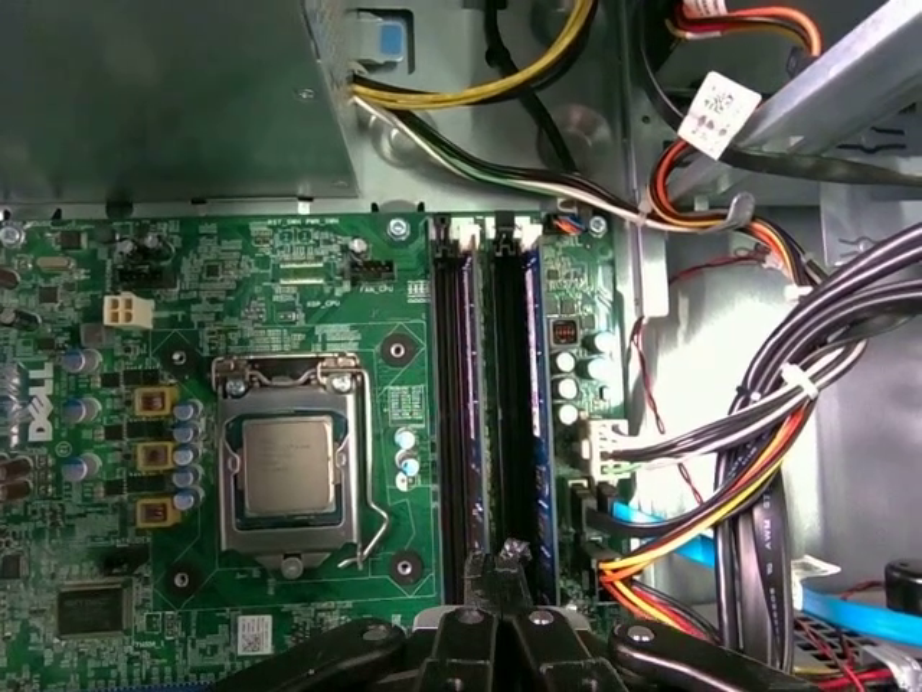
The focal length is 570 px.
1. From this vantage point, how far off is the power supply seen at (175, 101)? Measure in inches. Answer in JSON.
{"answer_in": 5.5}
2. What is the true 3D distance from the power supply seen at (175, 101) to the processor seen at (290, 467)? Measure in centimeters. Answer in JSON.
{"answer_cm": 11.4}
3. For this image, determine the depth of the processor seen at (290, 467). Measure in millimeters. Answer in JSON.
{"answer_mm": 191}
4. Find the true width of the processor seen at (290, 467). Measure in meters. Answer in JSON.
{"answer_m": 0.031}
